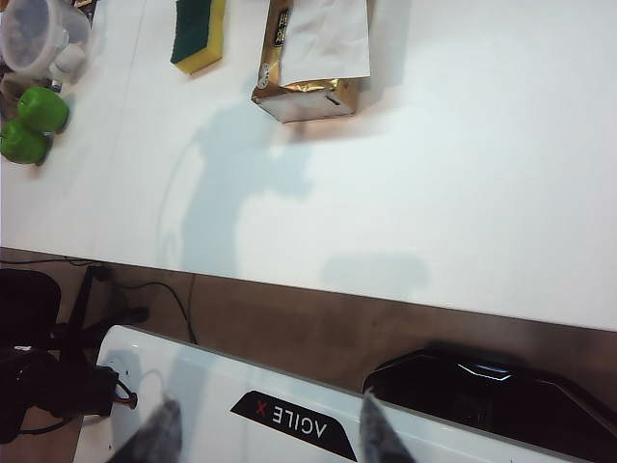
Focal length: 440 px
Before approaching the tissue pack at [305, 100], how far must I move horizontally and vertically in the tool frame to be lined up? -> left: 0.007 meters and down: 0.034 meters
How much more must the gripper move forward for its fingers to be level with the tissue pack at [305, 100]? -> 0.367 meters
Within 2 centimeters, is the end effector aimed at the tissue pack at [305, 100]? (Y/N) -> N
